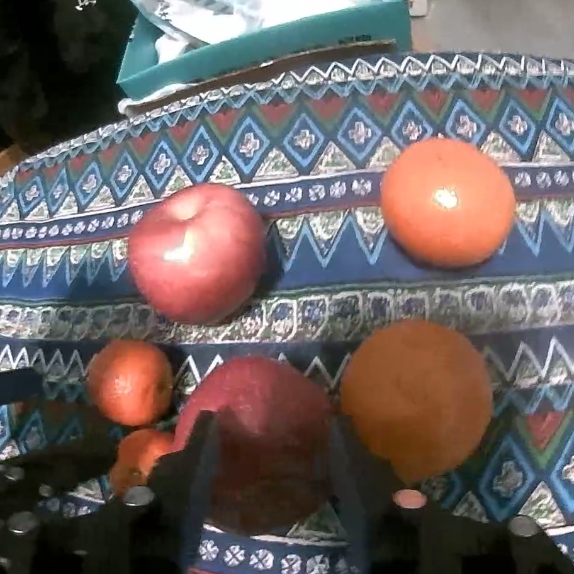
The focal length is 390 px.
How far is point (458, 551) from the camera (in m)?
0.061
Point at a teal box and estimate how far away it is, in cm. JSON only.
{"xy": [382, 19], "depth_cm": 30.7}
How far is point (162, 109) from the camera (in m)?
0.263
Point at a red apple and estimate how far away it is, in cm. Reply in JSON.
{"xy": [197, 249], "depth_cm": 16.8}
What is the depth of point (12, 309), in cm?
26.1
